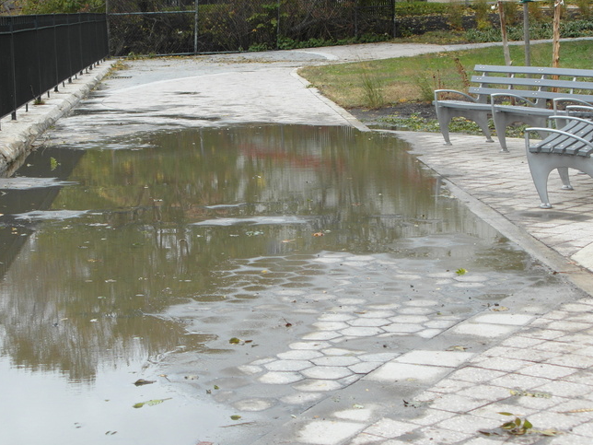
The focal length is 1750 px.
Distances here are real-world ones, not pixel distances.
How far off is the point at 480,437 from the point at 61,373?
2.43m

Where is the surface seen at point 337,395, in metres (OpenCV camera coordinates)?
(0.19, 0.79, 7.98)

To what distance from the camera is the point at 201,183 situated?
18012 mm

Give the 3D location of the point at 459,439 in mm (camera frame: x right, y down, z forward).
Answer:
(653, 869, 7027)

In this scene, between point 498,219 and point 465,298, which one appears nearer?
point 465,298

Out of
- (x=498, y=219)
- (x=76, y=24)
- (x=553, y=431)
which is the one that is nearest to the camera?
(x=553, y=431)

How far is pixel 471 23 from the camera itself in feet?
217

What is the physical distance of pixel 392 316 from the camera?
1011 cm

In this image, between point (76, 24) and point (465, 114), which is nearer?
point (465, 114)

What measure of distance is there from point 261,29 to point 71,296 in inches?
2063

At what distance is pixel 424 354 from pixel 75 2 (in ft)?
188

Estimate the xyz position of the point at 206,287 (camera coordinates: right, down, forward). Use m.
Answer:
(-0.58, 0.42, 11.29)

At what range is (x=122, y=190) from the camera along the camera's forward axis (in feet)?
57.3

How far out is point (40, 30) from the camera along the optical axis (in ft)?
102

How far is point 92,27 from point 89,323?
129 ft

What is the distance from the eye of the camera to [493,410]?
754cm

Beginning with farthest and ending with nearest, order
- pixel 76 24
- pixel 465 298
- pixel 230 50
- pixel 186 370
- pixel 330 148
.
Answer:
pixel 230 50 → pixel 76 24 → pixel 330 148 → pixel 465 298 → pixel 186 370

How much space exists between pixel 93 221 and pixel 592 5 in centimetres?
4991

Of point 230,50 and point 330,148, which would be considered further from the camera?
point 230,50

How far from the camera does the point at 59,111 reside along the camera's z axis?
97.5 ft

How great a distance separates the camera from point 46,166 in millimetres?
20425

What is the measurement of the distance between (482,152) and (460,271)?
31.9 feet

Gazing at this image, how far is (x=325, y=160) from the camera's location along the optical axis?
66.7 feet
